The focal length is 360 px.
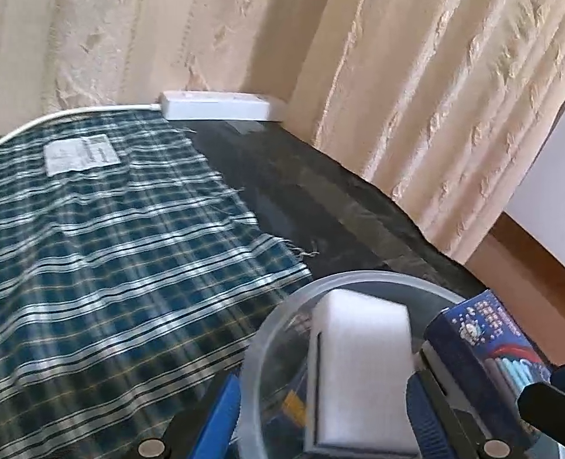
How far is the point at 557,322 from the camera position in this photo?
1.656 m

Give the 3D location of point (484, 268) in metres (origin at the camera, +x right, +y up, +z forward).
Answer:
(1.178, -0.198, 1.863)

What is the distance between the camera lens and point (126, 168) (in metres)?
0.335

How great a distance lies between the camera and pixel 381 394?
5.96 inches

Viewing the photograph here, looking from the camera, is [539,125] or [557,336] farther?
[557,336]

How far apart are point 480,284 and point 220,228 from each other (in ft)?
0.867

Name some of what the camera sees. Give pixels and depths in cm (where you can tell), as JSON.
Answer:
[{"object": "checked cloth", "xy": [52, 269], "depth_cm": 21.2}, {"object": "white power strip", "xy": [222, 106], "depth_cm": 48.1}, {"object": "clear plastic bowl", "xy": [263, 456]}, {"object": "white sponge block", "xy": [362, 374], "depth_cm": 15.6}, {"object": "blue glove box", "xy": [491, 350], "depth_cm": 17.7}]

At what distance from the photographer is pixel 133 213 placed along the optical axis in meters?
0.285

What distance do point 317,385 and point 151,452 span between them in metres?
0.102

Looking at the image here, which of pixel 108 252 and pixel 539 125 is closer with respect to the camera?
pixel 108 252

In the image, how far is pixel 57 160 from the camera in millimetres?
320

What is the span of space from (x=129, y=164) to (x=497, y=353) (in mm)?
357

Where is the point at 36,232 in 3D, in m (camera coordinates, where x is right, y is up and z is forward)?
(-0.195, 0.006, 0.236)

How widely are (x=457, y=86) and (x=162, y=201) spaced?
2.062ft

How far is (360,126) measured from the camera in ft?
1.941

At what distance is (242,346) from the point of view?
209mm

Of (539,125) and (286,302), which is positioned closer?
(286,302)

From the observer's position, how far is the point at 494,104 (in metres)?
0.769
